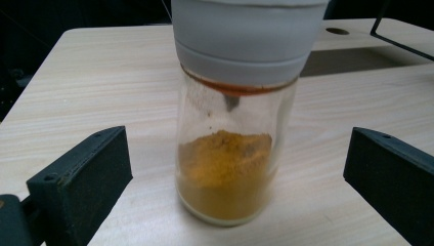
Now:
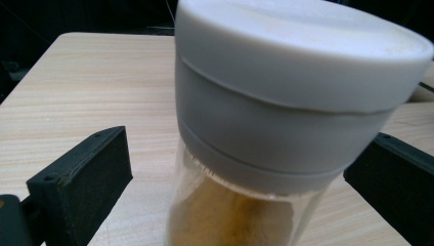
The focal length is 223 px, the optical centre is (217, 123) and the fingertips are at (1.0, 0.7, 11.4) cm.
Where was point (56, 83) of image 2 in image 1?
[67, 72]
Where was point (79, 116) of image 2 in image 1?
[91, 96]
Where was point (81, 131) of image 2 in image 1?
[95, 108]
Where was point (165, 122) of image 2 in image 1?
[168, 96]
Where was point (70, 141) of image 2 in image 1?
[86, 116]
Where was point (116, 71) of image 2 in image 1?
[120, 58]
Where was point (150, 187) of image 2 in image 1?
[160, 146]
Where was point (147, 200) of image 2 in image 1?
[158, 156]
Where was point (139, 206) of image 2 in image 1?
[152, 160]
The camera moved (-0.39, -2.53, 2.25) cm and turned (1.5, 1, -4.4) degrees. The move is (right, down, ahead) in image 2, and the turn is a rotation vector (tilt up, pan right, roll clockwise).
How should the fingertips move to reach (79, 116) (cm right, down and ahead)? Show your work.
Match in image 1: (91, 96)
Lens distortion: small
With the camera's turn undone = (91, 96) rotated by (-1.5, -1, 4.4) degrees = (89, 92)
Parallax in y = 92 - 116 = -24 px
Pixels from centre = 92 - 123 = -31 px
Depth = (focal length × move down - pixels from centre × move ahead) / parallax = (223 × (-2.53) - (-31) × 2.25) / (-24) = (-564.19 - (-69.75)) / (-24) = -494.44 / (-24) = 20.6 cm
Right of the camera ≈ -12.9 cm
Down from the camera ≈ -0.6 cm
Offset = (right, down, depth) - fingertips = (-12.9, -0.6, 20.6) - (1.0, 0.7, 11.4) = (-13.9, -1.3, 9.2) cm
Between the fingers? no
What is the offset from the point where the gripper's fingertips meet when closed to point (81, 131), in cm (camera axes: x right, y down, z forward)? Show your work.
Match in image 1: (95, 108)
Lens distortion: small
With the camera's turn undone = (95, 108) rotated by (-1.5, -1, 4.4) degrees = (91, 104)
Parallax in y = 104 - 131 = -27 px
Pixels from centre = 104 - 123 = -19 px
Depth = (focal length × move down - pixels from centre × move ahead) / parallax = (223 × (-2.53) - (-19) × 2.25) / (-27) = (-564.19 - (-42.75)) / (-27) = -521.44 / (-27) = 19.3 cm
Right of the camera = (x - centre x) × depth / focal length = (81 - 217) × 19.3 / 223 = -11.8 cm
Down from the camera = (y - centre y) × depth / focal length = (131 - 123) × 19.3 / 223 = 0.7 cm
Offset = (right, down, depth) - fingertips = (-11.8, 0.7, 19.3) - (1.0, 0.7, 11.4) = (-12.8, 0.0, 7.9) cm
Between the fingers? no
